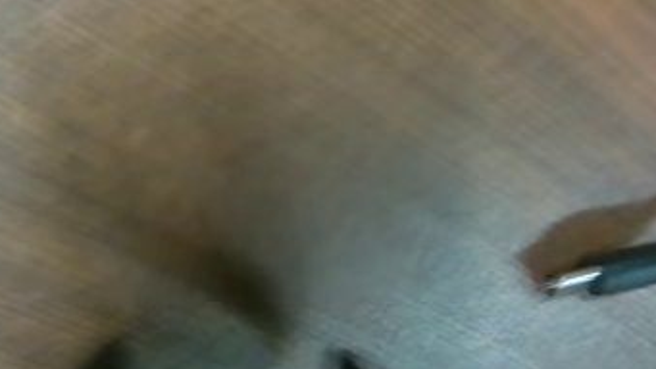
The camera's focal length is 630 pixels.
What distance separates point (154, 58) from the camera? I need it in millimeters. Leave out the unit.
86
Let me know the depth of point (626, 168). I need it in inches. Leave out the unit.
4.8
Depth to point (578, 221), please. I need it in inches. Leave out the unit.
4.8
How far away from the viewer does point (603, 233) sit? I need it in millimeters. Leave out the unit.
125
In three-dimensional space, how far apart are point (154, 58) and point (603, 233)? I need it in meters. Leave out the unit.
0.089
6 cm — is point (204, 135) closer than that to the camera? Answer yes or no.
No.
